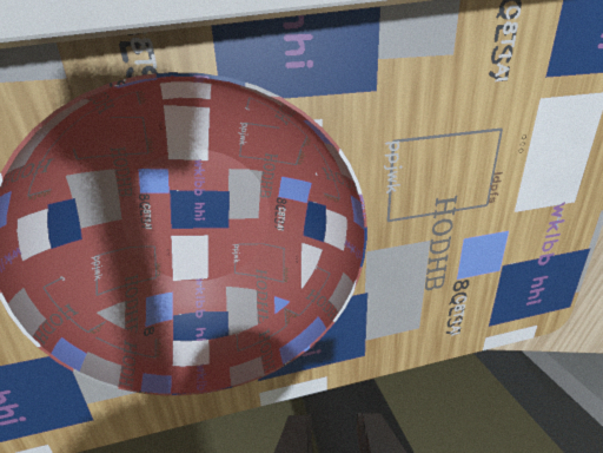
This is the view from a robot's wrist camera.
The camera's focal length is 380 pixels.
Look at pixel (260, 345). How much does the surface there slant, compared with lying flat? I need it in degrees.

~64 degrees

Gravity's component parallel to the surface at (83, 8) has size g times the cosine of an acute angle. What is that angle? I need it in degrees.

~90 degrees

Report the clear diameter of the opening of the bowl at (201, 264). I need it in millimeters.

~121 mm

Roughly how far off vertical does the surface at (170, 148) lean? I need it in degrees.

~61 degrees

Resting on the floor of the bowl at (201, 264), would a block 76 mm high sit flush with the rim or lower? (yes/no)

No

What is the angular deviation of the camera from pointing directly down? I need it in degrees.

~29 degrees

